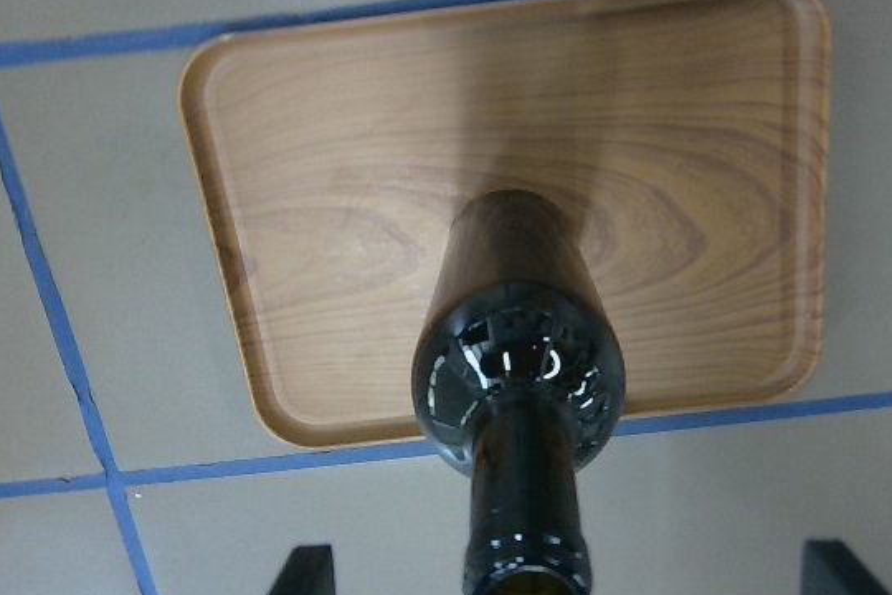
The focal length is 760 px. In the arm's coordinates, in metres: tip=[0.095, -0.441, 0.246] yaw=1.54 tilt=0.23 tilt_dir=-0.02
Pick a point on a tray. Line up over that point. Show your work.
Tray: pixel (661, 109)
Going straight down, the gripper lands at: (557, 515)
Gap right in the picture ≈ 0.066 m
Gap up in the picture ≈ 0.066 m
Picture right, in the arm's axes = (cos(yaw), sin(yaw)) = (cos(1.54), sin(1.54)) = (0.031, 1.000)
Picture up, in the arm's axes = (-sin(yaw), cos(yaw)) = (-1.000, 0.031)
Move = gap right · picture right + gap up · picture up = 0.066 · (0.031, 1.000) + 0.066 · (-1.000, 0.031) = (-0.064, 0.068) m
New position = tip + move = (0.095, -0.441) + (-0.064, 0.068) = (0.031, -0.373) m
Length of the move = √((-0.064)² + 0.068²) = 0.093 m
Lined up before the move (within 0.02 m)? 0.093 ≥ 0.02, so no
